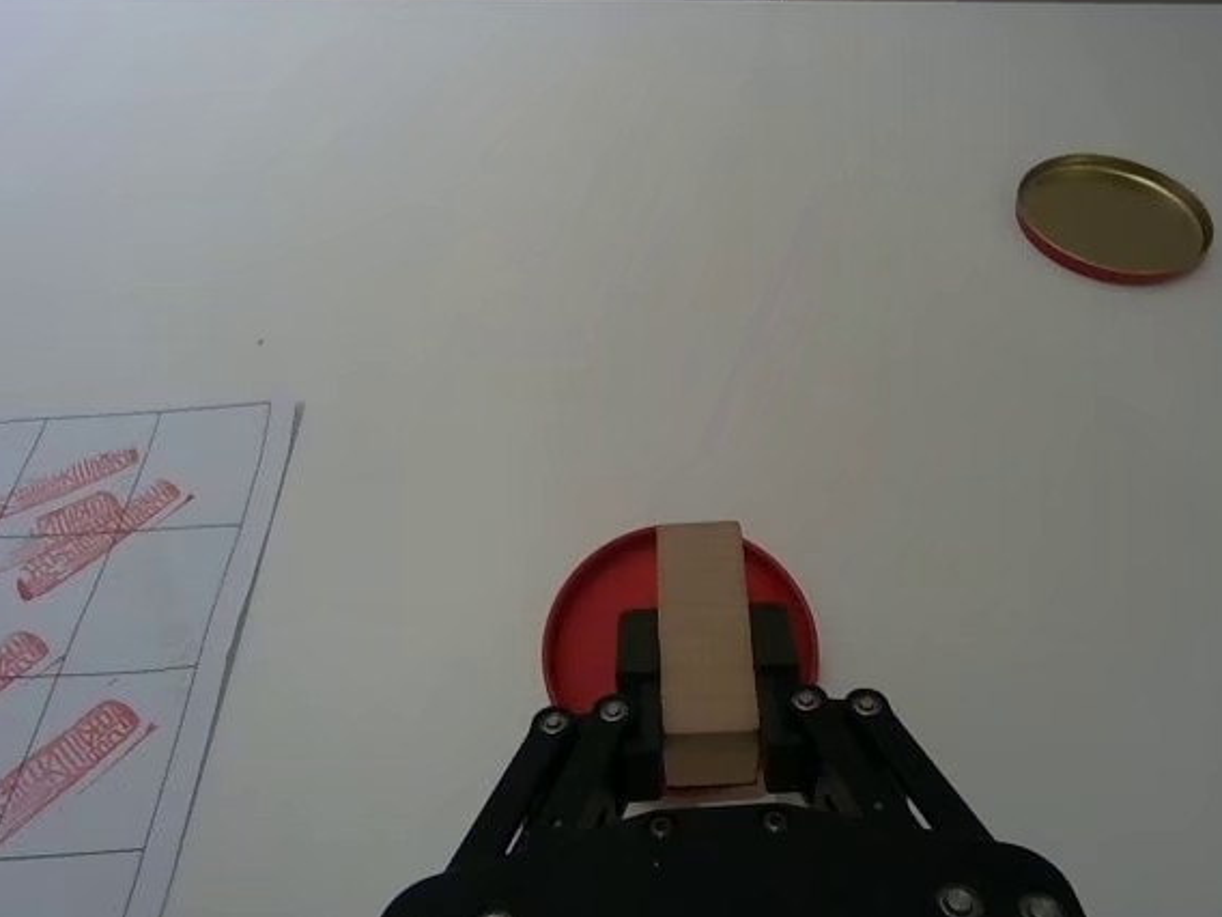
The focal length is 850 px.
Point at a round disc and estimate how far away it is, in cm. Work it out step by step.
Pixel: (1111, 220)
Endpoints: (1021, 189), (1207, 251)
Size in the image = sqrt((1207 - 1021)^2 + (251 - 189)^2) = 196 px
Physical size: about 6.7 cm
Distance from the camera = focal length * physical size / size in the image = 850 * 6.7 / 196 = 29.1 cm
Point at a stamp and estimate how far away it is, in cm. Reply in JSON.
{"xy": [108, 726], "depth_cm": 20.0}
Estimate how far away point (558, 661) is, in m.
0.20
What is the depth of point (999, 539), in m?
0.23
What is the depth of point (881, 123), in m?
0.34
